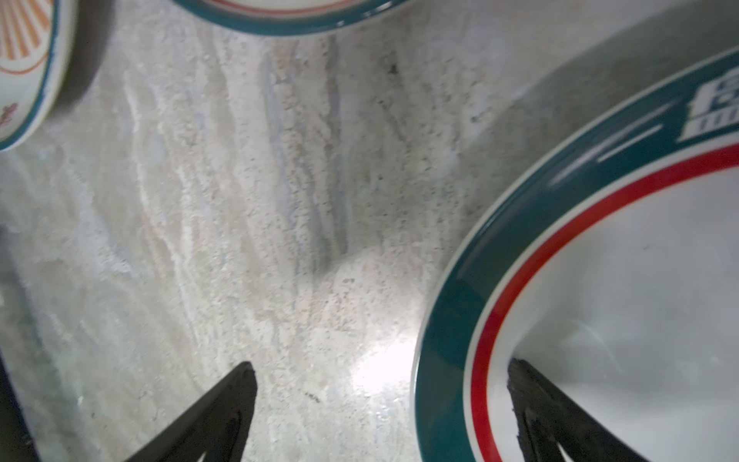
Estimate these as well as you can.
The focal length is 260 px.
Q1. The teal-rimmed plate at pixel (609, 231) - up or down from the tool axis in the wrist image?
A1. Up

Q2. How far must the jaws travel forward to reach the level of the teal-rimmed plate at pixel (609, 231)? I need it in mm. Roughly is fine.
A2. 8 millimetres

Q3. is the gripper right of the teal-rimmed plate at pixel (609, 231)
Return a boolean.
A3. False

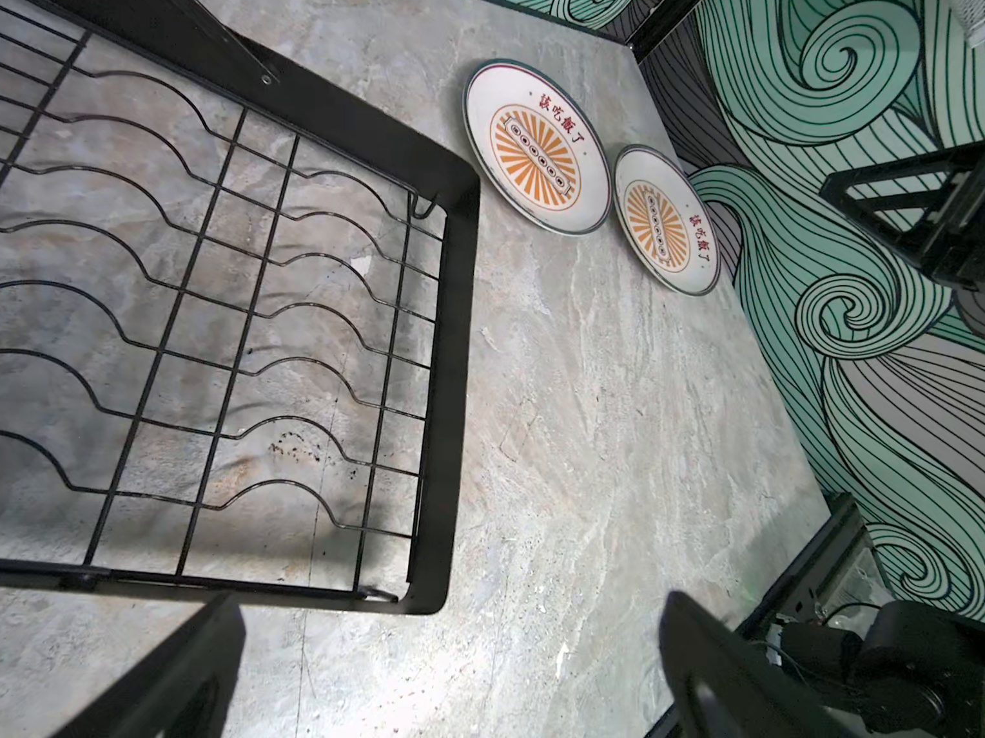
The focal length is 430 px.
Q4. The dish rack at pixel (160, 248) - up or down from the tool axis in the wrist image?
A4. Up

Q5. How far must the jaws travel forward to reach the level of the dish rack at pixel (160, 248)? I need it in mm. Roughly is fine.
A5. 198 millimetres

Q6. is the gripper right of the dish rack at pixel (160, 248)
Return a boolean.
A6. True

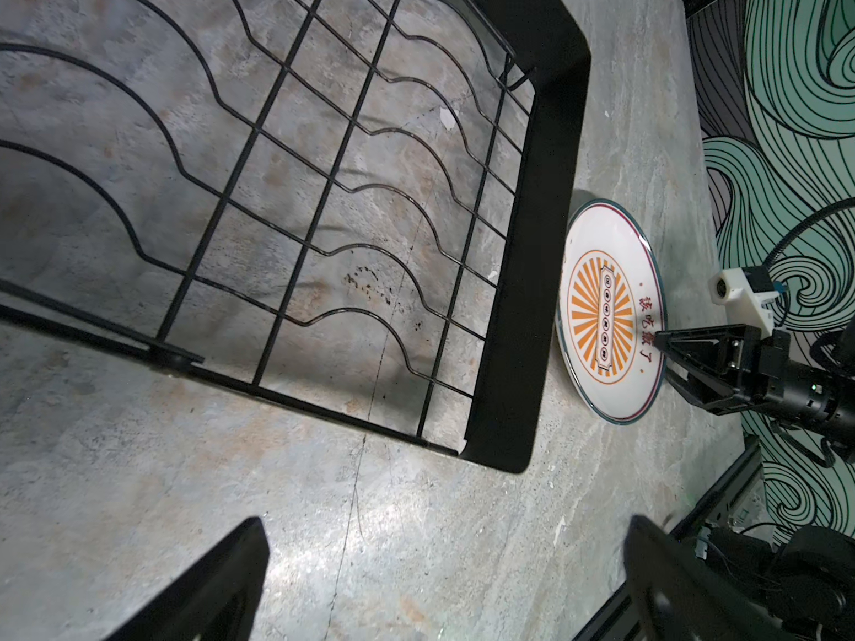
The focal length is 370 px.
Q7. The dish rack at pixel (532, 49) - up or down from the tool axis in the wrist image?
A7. Up

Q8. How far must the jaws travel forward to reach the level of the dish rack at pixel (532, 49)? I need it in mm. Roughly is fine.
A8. 266 millimetres

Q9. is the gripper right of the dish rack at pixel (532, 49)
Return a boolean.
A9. False

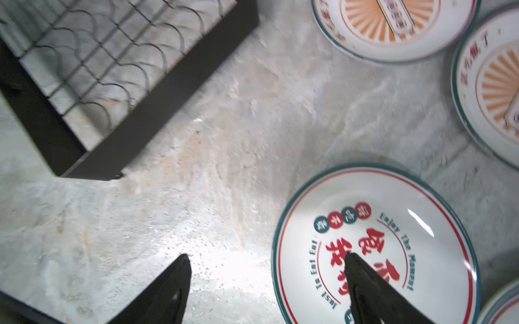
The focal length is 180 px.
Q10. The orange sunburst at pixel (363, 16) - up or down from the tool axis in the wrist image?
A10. Up

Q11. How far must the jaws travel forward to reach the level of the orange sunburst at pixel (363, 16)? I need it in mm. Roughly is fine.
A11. 237 millimetres

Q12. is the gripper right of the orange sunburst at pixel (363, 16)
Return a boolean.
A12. False

